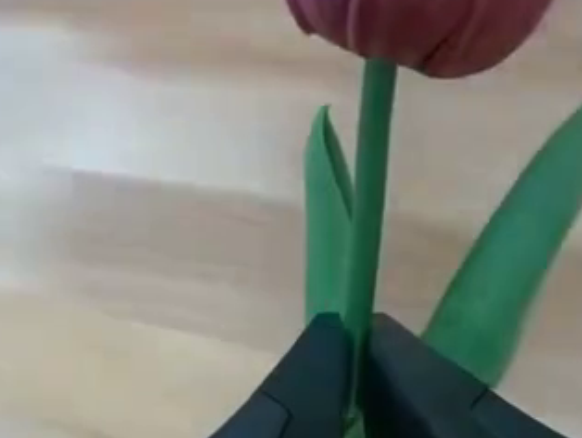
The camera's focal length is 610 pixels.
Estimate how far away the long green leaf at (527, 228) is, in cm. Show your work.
Real span ~ 1.6 cm
Endpoints: (495, 212), (561, 245)
Span in pixels = sqrt((561 - 495)**2 + (245 - 212)**2) = 74 px
Depth = focal length * real span / span in pixels = 610 * 1.6 / 74 = 13.2 cm
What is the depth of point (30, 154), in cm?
18.1
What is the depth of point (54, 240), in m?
0.185
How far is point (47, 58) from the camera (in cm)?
17.1
